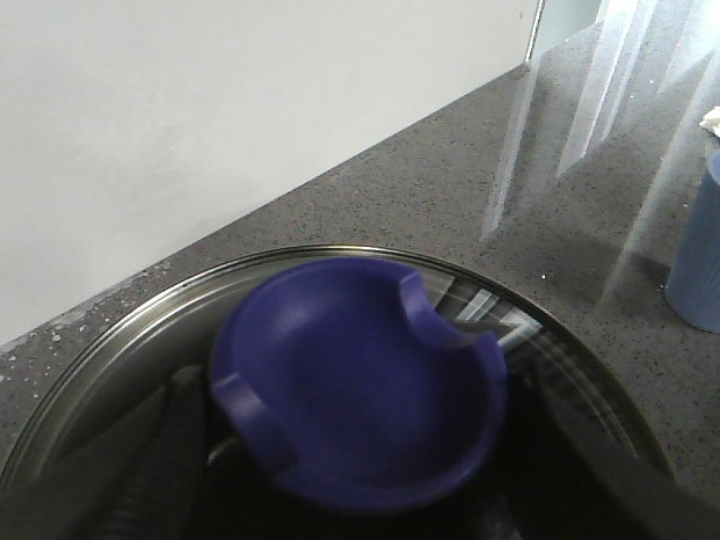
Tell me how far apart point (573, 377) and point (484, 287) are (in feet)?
0.163

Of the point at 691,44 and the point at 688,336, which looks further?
the point at 691,44

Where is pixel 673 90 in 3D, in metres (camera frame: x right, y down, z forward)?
(0.348, -0.199, 0.630)

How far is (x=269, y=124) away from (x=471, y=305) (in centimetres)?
27.4

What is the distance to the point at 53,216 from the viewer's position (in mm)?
340

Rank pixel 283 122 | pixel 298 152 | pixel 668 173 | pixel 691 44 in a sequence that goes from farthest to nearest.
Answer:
pixel 691 44 → pixel 668 173 → pixel 298 152 → pixel 283 122

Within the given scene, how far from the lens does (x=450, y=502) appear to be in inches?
5.36

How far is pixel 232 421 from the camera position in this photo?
0.104 metres

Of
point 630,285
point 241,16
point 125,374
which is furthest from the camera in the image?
point 630,285

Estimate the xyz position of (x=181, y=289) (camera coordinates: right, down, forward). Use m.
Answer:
(-0.062, 0.007, 0.197)

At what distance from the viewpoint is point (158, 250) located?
0.413 meters

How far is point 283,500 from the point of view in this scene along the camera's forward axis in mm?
165

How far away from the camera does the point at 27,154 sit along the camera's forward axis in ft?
1.017

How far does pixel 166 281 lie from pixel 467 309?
262mm

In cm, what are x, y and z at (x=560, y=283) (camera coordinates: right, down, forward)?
(14.3, 0.9, 40.9)

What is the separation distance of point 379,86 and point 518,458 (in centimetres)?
45.0

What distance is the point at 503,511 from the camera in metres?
0.132

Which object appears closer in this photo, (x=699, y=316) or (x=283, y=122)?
(x=699, y=316)

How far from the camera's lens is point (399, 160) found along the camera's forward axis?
20.40 inches

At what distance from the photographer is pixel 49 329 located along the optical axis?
0.371 meters

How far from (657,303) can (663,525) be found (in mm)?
373

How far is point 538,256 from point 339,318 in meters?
0.325

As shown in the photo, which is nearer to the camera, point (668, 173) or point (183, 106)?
point (183, 106)
